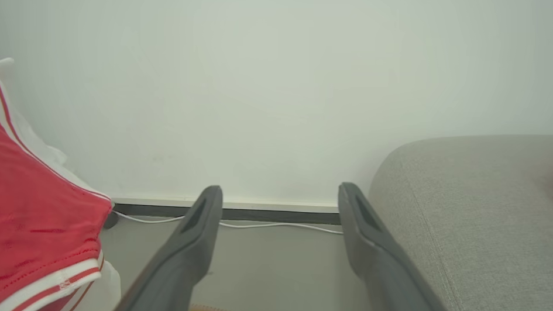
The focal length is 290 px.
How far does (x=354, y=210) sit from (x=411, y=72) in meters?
0.605

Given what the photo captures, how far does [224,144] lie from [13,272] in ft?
2.019

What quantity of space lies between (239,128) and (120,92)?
31.6 centimetres

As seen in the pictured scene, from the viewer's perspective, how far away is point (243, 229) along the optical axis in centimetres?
85.0

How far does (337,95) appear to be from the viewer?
0.657 meters

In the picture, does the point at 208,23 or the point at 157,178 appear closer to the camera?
the point at 208,23

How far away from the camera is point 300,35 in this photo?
0.607 metres

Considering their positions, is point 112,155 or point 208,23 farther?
point 112,155

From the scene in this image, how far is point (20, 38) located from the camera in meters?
0.702

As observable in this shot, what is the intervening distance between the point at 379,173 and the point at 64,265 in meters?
0.492

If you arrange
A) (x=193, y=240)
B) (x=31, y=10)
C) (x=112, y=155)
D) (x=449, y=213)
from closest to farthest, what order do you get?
1. (x=193, y=240)
2. (x=449, y=213)
3. (x=31, y=10)
4. (x=112, y=155)

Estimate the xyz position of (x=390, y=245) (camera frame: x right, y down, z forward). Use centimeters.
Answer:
(3.1, 2.5, 7.9)

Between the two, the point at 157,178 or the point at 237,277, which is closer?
the point at 237,277

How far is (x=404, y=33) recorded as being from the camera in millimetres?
573

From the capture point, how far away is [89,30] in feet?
2.204

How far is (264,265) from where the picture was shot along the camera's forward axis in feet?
2.386

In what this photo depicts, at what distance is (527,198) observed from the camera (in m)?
0.321

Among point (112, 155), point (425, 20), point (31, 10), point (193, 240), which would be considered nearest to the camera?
point (193, 240)

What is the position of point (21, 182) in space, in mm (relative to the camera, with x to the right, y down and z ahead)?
(-165, 18, 183)

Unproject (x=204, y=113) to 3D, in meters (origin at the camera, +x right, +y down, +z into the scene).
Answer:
(-0.182, -0.105, 0.733)

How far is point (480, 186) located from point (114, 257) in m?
0.857

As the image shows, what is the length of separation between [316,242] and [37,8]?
889mm

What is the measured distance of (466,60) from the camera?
22.76 inches
